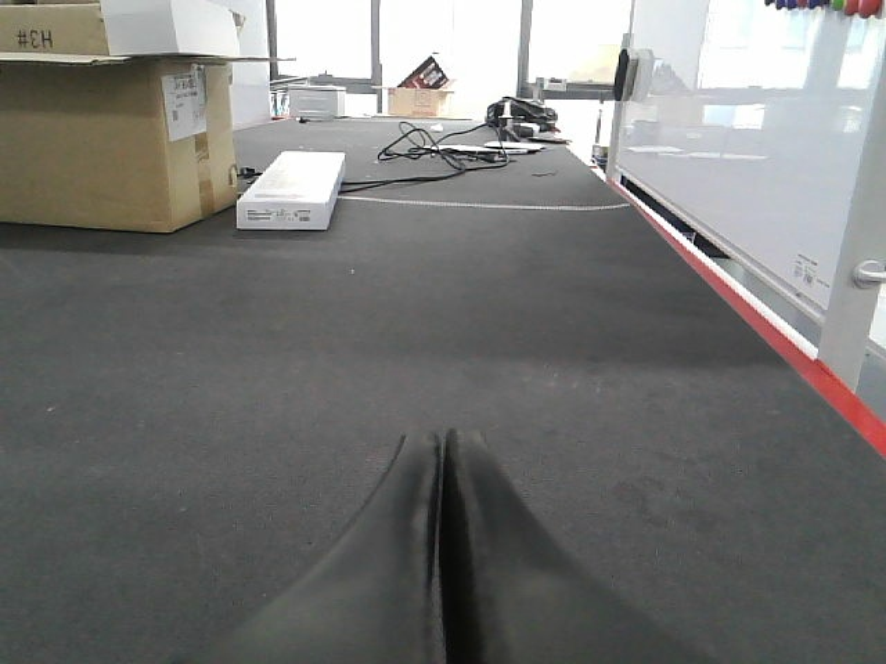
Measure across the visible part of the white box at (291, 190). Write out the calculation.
Real size ≈ 14.5 cm
Opposite edges: (248, 190), (338, 190)
Apparent size = 338 - 248 = 90 px
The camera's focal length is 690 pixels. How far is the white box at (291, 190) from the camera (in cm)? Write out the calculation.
Distance from the camera = focal length * real size / apparent size = 690 * 14.5 / 90 = 111.2 cm
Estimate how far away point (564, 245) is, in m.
1.030
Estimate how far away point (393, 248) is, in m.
0.986
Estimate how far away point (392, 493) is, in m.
0.094
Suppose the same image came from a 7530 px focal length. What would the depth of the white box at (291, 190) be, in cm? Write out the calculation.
Distance from the camera = focal length * real size / apparent size = 7530 * 14.5 / 90 = 1213.2 cm
